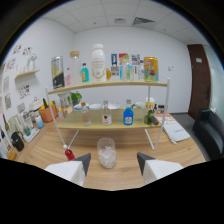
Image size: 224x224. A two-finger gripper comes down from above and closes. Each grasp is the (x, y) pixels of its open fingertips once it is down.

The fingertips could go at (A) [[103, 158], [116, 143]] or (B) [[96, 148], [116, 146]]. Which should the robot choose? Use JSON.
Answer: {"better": "B", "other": "blocked"}

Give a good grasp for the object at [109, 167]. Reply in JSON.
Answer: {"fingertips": [[94, 150], [117, 147]]}

